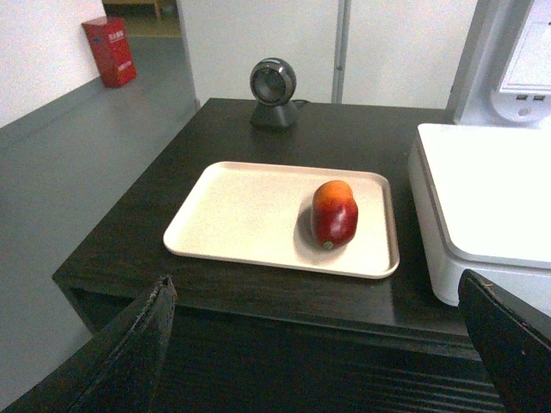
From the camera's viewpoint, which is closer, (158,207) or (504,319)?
(504,319)

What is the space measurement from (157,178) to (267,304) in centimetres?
32.4

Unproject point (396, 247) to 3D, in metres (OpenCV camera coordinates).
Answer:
(0.139, 0.041, 0.428)

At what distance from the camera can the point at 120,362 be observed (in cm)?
7.3

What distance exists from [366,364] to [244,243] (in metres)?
0.206

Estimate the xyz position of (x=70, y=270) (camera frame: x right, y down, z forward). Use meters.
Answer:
(-0.267, 0.071, 0.429)

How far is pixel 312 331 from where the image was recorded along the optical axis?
0.381m

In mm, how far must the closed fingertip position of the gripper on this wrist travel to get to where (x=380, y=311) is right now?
302

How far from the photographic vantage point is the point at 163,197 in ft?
1.789

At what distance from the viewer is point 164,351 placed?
9.4cm

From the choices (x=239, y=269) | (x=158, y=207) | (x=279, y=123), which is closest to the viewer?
(x=239, y=269)

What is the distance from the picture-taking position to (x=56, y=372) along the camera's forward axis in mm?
68

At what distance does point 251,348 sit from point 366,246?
19.0cm

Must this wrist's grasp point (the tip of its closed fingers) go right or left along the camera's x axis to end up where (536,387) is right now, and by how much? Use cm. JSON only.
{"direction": "right", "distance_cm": 4.5}

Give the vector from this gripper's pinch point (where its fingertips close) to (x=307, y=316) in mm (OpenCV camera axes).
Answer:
(17, 89, 275)

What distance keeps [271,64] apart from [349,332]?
1.692 feet

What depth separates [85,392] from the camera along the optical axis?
6.3cm

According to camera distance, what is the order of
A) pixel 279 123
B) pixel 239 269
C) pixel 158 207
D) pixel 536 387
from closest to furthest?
pixel 536 387 → pixel 239 269 → pixel 158 207 → pixel 279 123

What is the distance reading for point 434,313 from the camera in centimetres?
37.0

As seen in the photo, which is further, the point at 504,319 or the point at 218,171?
the point at 218,171

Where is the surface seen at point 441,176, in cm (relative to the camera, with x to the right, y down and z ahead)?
(18.9, -4.5, 41.5)

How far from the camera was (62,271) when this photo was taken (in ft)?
1.409

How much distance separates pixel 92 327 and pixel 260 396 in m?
0.251

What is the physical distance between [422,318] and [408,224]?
0.150 metres

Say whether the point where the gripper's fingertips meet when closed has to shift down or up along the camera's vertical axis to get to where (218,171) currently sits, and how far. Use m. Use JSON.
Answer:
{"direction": "up", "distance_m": 0.095}

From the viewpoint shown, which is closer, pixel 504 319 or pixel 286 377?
pixel 504 319

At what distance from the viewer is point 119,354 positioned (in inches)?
2.85
